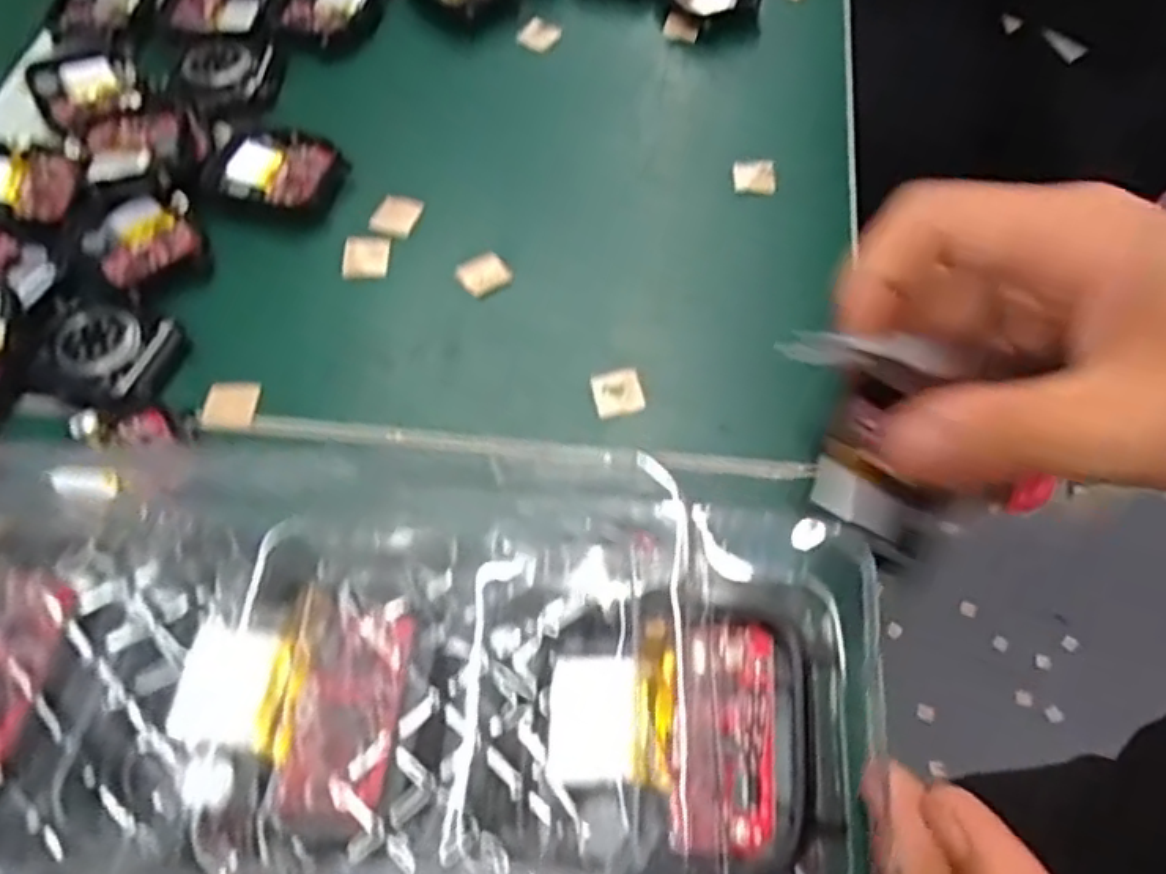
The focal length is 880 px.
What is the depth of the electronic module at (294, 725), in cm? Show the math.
Edge pixels: (327, 589), (276, 820)
True span: about 3.5 cm
Span in pixels = sqrt((327 - 276)^2 + (820 - 589)^2) = 237 px
Depth = focal length * true span / span in pixels = 880 * 3.5 / 237 = 13.0 cm
